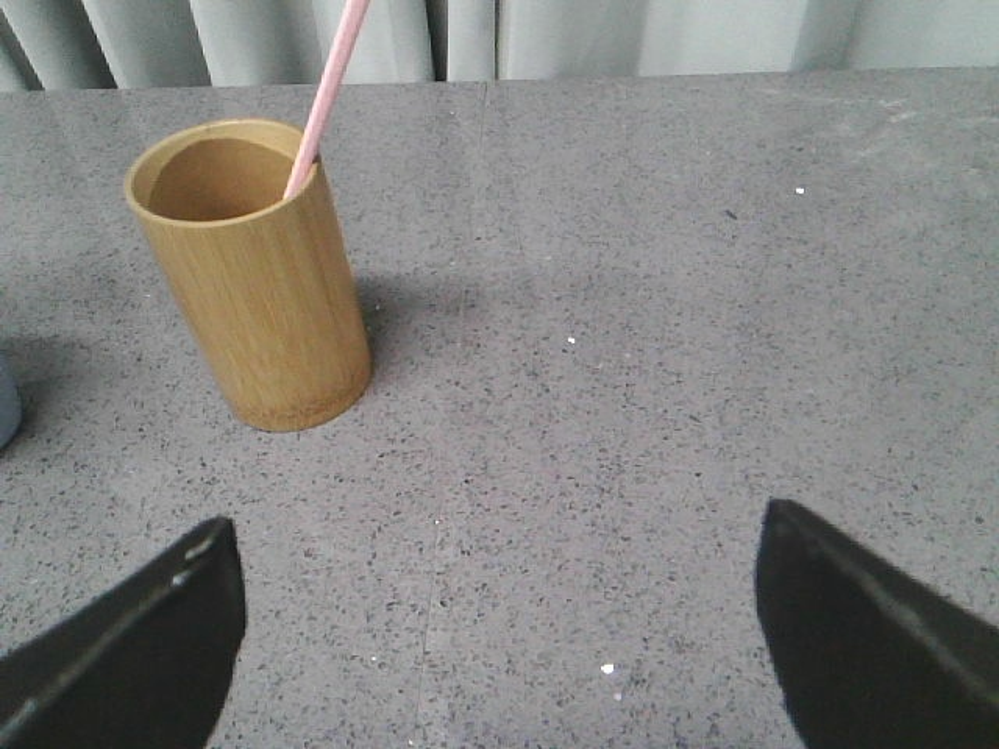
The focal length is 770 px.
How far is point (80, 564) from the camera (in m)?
0.340
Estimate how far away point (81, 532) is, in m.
0.351
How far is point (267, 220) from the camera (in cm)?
29.7
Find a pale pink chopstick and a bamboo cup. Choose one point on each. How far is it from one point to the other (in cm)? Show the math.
Pale pink chopstick: pixel (334, 74), depth ≈ 29.2 cm
Bamboo cup: pixel (255, 266), depth ≈ 30.7 cm
Difference in the image plane ≈ 7.9 cm
Depth difference = 30.7 − 29.2 = 1.5 cm
Straight-line distance = √(difference in the image plane² + depth difference²) = √(7.9² + 1.5²) = 8.0 cm
